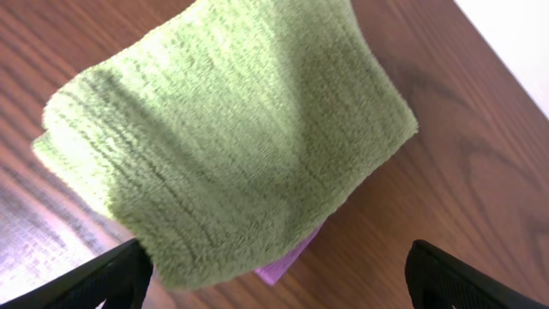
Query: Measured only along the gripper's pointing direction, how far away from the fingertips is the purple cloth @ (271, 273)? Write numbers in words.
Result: two inches
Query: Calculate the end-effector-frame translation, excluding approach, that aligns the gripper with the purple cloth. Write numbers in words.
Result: left by zero inches and down by three inches
